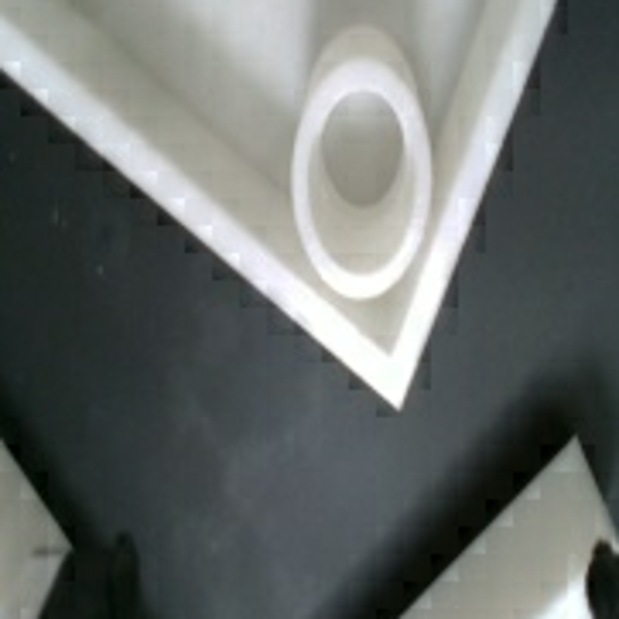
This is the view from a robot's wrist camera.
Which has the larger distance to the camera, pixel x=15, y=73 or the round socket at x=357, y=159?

round socket at x=357, y=159

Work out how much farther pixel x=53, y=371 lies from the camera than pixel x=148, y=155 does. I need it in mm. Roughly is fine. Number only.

51

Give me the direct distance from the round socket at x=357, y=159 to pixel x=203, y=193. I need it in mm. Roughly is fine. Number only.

45

